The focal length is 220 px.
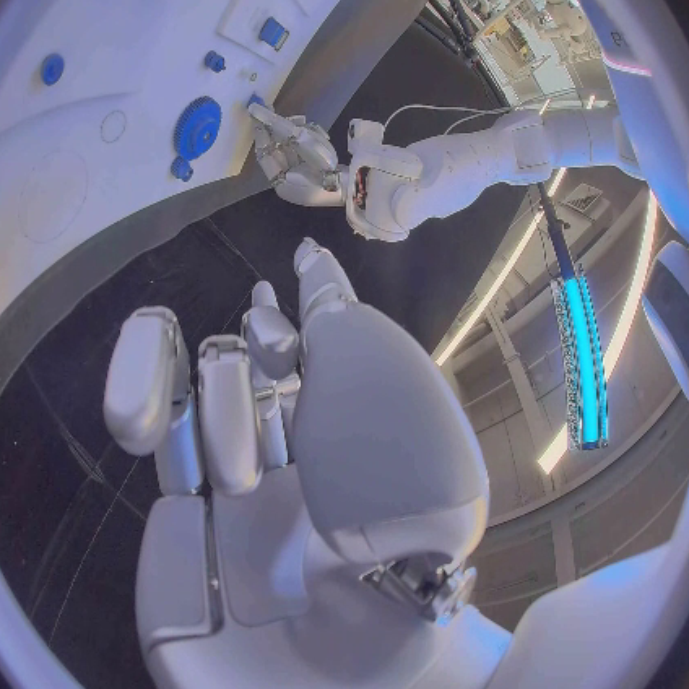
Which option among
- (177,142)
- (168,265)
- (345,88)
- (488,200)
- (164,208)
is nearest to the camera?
(177,142)

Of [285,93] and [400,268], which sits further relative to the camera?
[400,268]

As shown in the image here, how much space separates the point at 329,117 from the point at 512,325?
10.051 ft

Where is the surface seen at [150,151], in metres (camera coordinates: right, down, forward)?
(-0.182, -0.146, 0.124)

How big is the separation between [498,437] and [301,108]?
2.997 m

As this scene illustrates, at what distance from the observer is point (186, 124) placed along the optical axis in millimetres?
134

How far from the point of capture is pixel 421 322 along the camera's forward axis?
1331mm

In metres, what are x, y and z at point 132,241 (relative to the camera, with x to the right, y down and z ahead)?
(-0.255, -0.098, 0.175)

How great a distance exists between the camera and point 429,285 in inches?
48.58

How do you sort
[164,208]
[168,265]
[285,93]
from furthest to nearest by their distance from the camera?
[168,265] → [285,93] → [164,208]

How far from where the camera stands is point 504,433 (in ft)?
7.196

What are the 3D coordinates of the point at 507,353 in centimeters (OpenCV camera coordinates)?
(191.0, 10.4, 219.0)

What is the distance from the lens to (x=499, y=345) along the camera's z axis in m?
2.336

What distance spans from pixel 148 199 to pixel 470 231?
4.713 ft

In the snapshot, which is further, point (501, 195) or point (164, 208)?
point (501, 195)

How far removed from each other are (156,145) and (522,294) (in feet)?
11.651

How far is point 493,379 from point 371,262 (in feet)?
7.652

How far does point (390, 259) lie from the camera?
3.676 ft

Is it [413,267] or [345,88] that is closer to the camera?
[345,88]

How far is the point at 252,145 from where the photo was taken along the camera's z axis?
0.297m

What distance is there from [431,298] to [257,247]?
1001 mm

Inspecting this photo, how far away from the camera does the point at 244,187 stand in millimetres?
387

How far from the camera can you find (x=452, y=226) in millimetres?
1103
